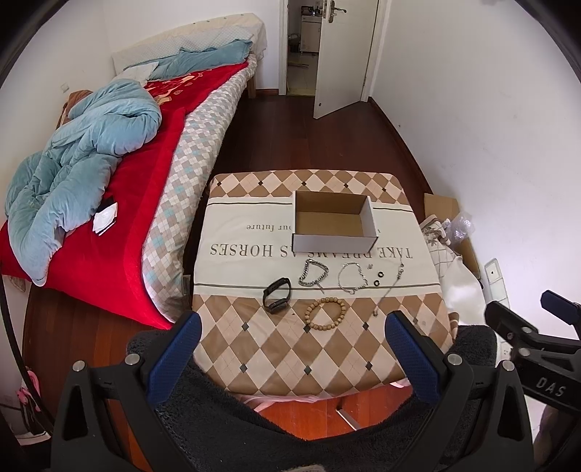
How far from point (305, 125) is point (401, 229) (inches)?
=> 55.1 inches
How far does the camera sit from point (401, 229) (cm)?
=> 53.9 centimeters
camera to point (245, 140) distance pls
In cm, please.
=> 144.8 centimeters
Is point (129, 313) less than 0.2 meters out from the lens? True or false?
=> false
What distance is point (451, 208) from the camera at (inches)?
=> 34.7 inches
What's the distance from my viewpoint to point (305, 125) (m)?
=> 1.580 meters
